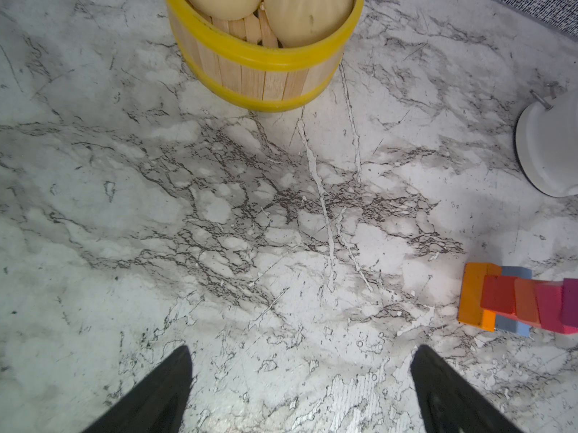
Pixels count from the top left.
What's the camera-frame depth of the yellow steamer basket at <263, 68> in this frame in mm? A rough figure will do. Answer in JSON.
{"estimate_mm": 182}

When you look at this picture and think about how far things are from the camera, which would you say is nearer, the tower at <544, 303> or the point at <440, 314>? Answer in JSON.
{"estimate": "tower at <544, 303>"}

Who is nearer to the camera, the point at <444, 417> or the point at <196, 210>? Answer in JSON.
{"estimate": "point at <444, 417>"}

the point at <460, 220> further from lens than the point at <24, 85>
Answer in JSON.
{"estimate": true}

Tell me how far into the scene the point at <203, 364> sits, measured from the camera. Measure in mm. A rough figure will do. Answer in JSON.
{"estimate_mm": 194}

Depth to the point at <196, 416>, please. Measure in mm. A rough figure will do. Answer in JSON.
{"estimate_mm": 188}

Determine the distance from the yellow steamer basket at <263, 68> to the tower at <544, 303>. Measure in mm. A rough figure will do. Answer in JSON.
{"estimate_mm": 260}

